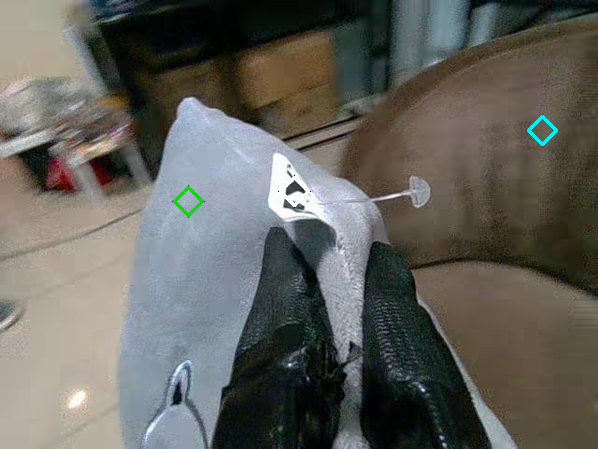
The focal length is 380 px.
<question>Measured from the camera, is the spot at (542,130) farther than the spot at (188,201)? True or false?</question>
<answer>true</answer>
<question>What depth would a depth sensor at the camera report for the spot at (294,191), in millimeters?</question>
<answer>86 mm, roughly.</answer>
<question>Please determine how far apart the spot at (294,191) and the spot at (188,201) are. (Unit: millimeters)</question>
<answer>roughly 95 mm</answer>
